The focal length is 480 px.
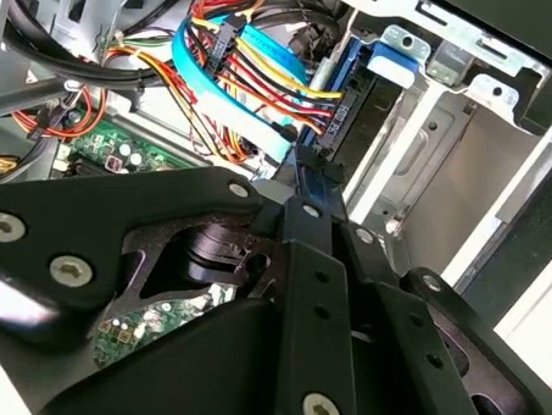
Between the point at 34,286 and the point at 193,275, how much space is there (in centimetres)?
4.9

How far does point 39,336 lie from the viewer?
0.067 meters

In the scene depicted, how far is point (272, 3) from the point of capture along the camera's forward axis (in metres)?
0.249

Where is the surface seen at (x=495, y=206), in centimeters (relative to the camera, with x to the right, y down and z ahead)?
(8.0, 0.0, 17.4)

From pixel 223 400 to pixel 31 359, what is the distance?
0.028m

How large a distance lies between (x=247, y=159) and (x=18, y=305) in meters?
0.255

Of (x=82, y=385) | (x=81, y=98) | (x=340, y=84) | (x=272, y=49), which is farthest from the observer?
(x=81, y=98)

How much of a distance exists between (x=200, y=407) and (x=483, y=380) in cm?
6.5

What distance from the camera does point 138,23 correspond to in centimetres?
32.8

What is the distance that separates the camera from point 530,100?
6.24 inches

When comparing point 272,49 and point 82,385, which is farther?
point 272,49

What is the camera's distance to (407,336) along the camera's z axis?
0.087 m

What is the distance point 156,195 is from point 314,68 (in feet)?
0.712

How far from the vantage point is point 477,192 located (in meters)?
0.248

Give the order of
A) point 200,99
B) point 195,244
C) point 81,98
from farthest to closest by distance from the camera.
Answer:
point 81,98 > point 200,99 > point 195,244

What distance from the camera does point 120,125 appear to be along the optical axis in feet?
1.152

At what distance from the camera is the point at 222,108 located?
0.524ft

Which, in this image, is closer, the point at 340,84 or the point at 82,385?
the point at 82,385

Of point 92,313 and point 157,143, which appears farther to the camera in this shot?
point 157,143

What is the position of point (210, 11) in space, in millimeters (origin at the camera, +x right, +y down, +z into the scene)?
(-26, -76, 188)

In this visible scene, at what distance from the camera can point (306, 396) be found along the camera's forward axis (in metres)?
0.065

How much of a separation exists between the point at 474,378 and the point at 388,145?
0.107m

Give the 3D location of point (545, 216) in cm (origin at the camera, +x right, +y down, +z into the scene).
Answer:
(9.4, 0.3, 16.5)
